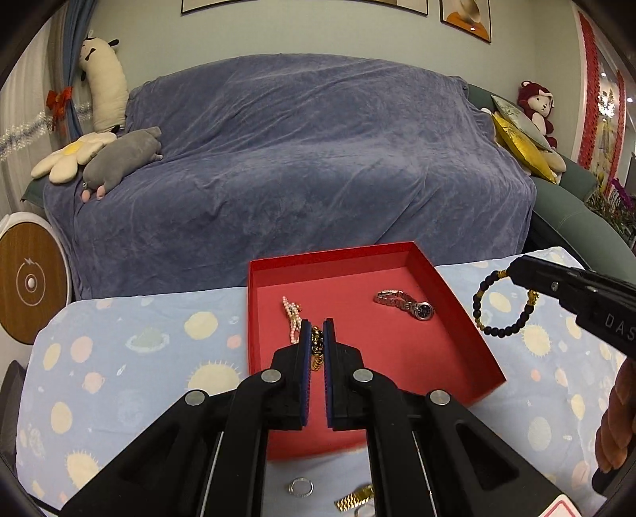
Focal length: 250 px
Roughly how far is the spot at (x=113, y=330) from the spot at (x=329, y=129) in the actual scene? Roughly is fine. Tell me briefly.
The Euclidean distance from the spot at (x=113, y=330) to the spot at (x=329, y=129) measures 104 cm.
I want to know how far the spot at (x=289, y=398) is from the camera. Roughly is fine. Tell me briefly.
Measured from the camera, the spot at (x=289, y=398) is 7 cm away.
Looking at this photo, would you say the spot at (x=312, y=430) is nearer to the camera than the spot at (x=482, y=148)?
yes
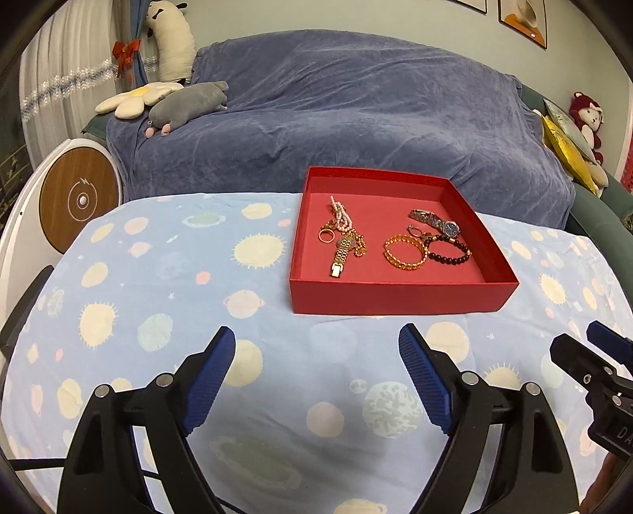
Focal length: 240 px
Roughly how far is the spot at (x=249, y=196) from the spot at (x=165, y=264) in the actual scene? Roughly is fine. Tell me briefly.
The Euclidean distance from the spot at (x=249, y=196) to the spot at (x=165, y=264) measures 19 cm.
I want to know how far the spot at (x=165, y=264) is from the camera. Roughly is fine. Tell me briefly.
Measured from the camera, the spot at (x=165, y=264) is 28 cm away.
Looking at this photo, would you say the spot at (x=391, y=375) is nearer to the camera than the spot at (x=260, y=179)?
yes
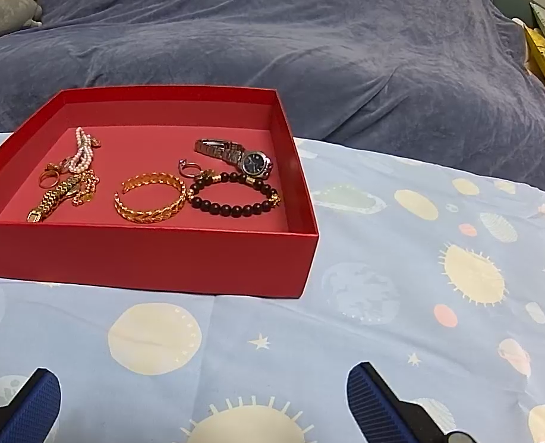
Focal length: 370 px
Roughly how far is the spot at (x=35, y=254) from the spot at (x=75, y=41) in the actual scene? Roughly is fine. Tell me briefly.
The Euclidean distance from the spot at (x=35, y=254) to the spot at (x=75, y=41) measures 86 cm.
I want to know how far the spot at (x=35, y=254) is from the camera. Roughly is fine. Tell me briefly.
Measured from the camera, the spot at (x=35, y=254) is 18 cm away.
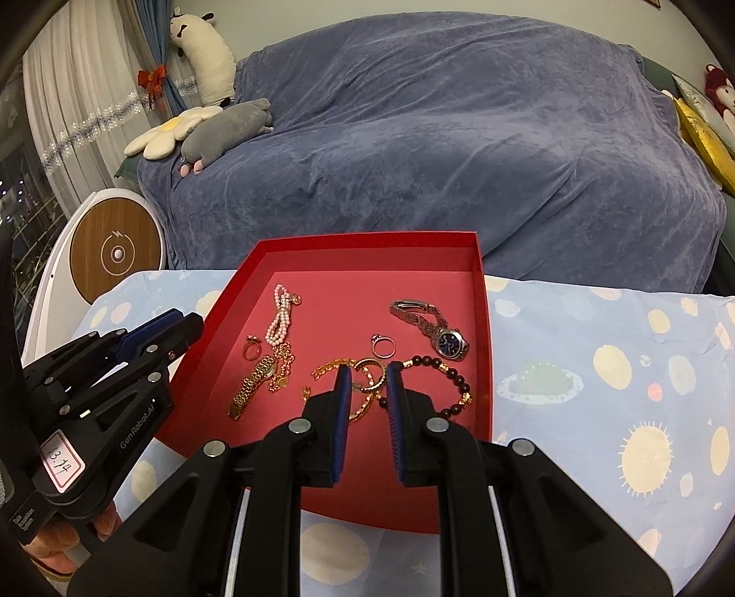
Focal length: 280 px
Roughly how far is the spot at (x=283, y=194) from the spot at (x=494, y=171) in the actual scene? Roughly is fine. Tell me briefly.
The Euclidean distance from the spot at (x=283, y=194) to the spot at (x=494, y=171) measures 58 cm.
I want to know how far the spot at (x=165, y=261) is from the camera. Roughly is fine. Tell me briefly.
Measured from the camera, the spot at (x=165, y=261) is 100 cm away.
